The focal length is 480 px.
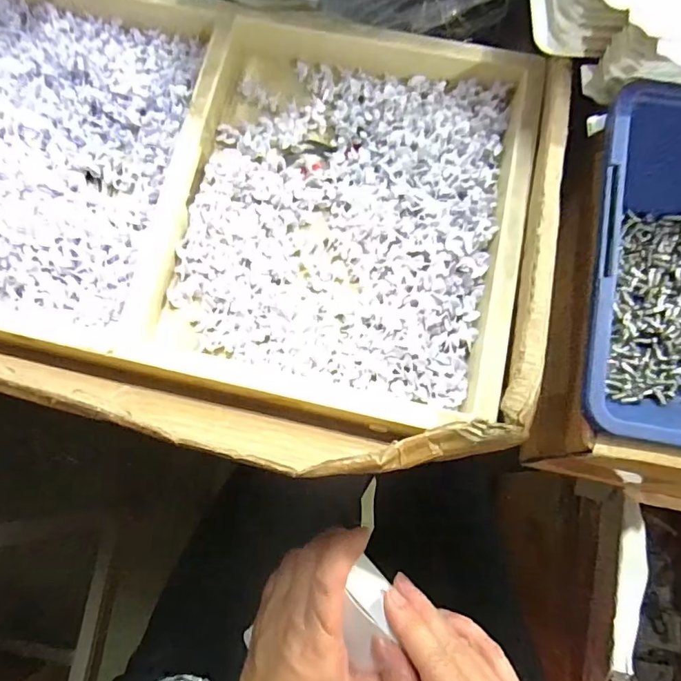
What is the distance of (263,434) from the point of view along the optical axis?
0.656 feet

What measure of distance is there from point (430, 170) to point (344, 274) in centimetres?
6.4

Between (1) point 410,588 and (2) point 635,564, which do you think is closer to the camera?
(1) point 410,588

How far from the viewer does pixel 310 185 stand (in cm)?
24.7

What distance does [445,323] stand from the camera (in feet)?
0.754

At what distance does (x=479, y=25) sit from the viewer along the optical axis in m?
0.263

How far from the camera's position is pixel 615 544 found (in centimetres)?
59.7

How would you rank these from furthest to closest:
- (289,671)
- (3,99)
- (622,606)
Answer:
(622,606), (289,671), (3,99)

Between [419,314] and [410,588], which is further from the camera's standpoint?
[410,588]

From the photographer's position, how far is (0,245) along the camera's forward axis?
0.199 meters

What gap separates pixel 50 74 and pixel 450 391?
0.812 ft

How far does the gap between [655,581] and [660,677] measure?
0.151m

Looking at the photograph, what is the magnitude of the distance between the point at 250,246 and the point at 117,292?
6.7 centimetres

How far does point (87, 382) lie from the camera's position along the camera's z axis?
200 millimetres

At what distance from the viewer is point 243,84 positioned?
263 mm

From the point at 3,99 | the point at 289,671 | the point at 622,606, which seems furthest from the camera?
the point at 622,606

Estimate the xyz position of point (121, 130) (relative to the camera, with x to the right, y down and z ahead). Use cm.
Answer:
(-11.6, -10.8, 24.5)

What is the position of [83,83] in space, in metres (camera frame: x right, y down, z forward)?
(-0.132, -0.129, 0.237)

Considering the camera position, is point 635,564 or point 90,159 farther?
point 635,564

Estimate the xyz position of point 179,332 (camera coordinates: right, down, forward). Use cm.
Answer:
(-7.8, -0.4, 21.9)

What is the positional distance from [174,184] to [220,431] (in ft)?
0.391

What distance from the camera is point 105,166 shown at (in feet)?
0.775

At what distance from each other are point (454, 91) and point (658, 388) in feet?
0.581
